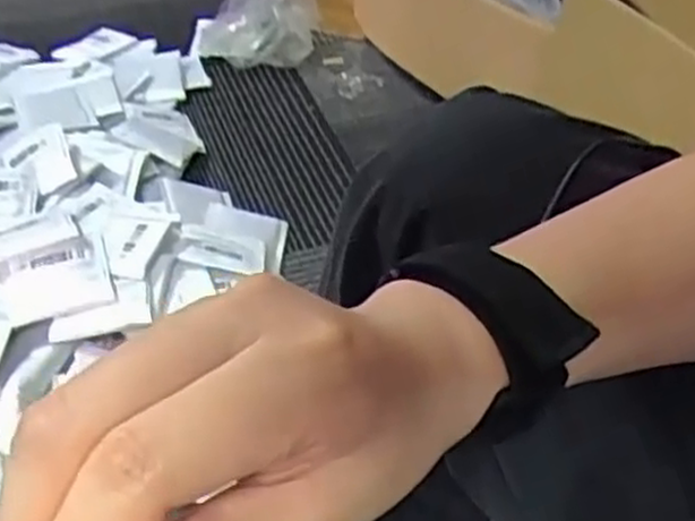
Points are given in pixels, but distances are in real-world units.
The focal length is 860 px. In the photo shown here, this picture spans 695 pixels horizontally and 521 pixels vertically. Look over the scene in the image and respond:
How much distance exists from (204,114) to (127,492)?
1322 mm

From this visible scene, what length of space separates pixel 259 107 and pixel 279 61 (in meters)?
0.142

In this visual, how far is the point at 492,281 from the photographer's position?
9.85 inches

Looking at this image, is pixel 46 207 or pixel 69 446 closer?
pixel 69 446

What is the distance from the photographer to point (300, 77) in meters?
1.559

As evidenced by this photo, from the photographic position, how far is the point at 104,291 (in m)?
0.966

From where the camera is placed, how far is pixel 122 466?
14.6 cm

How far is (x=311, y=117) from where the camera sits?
1.379 m

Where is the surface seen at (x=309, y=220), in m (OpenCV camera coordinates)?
(-0.052, -0.055, 1.201)

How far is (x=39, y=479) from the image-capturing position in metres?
0.151

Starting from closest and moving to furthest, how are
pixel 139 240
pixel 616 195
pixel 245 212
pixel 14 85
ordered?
pixel 616 195
pixel 139 240
pixel 245 212
pixel 14 85

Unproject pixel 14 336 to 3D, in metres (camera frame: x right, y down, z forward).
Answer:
(-0.368, 0.085, 0.960)

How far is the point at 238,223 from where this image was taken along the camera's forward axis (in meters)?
1.171

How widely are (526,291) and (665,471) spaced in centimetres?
13.9

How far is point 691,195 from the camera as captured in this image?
31.7 cm

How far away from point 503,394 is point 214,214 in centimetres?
95.9

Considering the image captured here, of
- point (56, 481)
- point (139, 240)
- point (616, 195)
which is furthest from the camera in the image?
point (139, 240)

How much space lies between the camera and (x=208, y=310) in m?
0.171

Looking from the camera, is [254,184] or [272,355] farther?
[254,184]

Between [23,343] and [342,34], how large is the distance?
2.809ft

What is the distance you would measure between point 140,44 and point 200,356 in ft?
4.708

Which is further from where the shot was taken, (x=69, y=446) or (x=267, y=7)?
(x=267, y=7)

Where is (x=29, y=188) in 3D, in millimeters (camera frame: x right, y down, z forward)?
(-394, -89, 1090)
